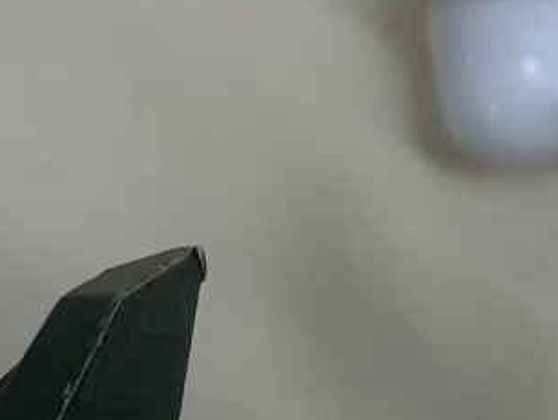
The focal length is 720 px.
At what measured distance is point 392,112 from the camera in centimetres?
13.6

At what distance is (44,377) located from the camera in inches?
2.61

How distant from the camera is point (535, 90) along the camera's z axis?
4.59 inches

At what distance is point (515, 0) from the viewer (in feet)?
0.390

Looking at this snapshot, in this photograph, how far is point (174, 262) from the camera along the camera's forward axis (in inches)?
3.68

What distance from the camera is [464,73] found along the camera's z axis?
123 mm
